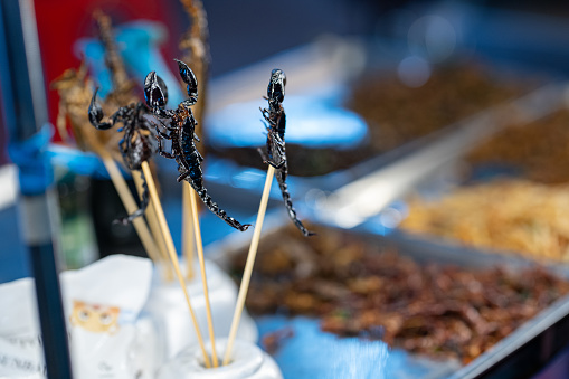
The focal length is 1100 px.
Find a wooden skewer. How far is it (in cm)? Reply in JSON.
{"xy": [173, 254], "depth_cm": 84.2}
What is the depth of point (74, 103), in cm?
93.4
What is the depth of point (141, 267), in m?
0.879
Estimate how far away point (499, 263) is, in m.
1.205
